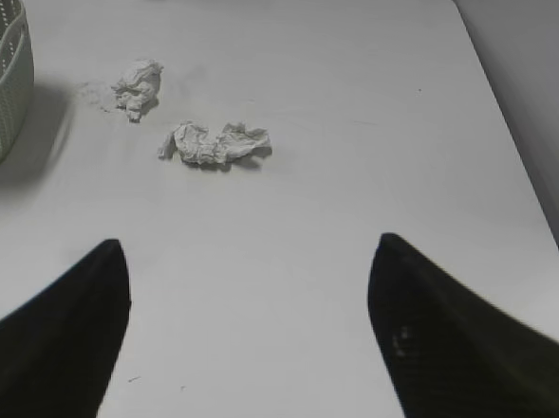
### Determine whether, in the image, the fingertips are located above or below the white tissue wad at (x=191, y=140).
below

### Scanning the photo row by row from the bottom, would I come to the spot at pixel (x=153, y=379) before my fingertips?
yes

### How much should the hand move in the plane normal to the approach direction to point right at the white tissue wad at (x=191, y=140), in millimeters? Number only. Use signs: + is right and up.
-49, -66

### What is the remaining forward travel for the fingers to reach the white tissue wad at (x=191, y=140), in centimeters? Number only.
28.6

